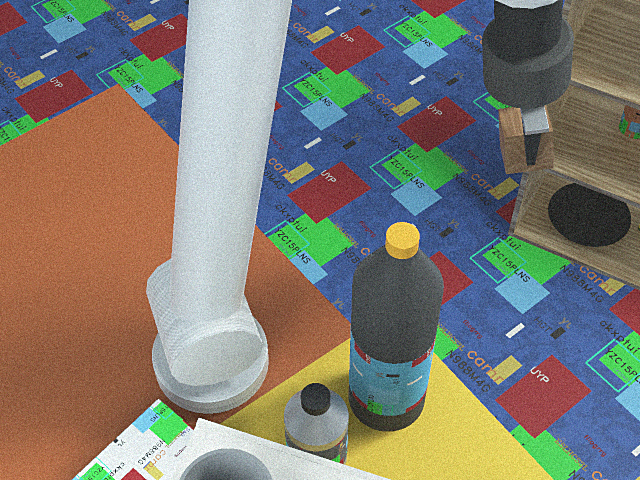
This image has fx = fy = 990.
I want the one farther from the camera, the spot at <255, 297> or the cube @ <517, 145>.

The spot at <255, 297>

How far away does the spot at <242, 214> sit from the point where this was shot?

908 mm

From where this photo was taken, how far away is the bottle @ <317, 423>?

994 mm

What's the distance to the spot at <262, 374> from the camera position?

1136 mm

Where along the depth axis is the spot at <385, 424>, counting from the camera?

1101 mm

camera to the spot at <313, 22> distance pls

2850 mm

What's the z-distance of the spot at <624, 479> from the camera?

2023 mm

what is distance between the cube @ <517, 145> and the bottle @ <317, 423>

347 mm

